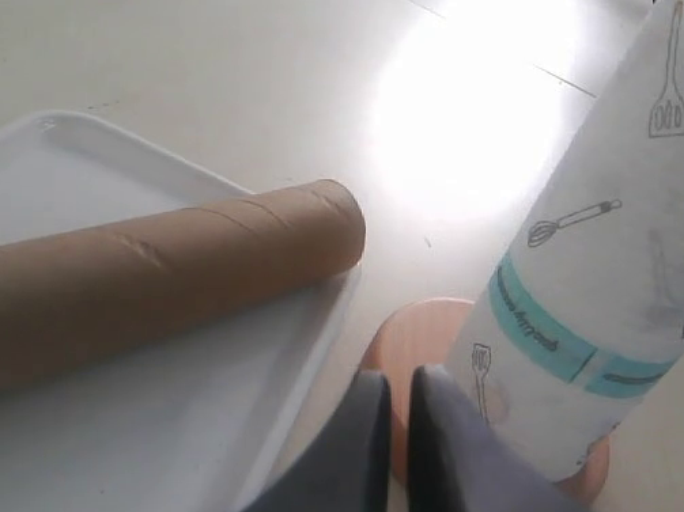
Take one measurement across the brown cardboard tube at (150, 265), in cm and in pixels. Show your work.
True span: about 4.7 cm
Edge pixels: (135, 219), (173, 333)
Apparent span = sqrt((173 - 135)^2 + (333 - 219)^2) = 120 px
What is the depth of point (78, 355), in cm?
24.0
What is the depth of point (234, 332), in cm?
30.5
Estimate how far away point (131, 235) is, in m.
0.25
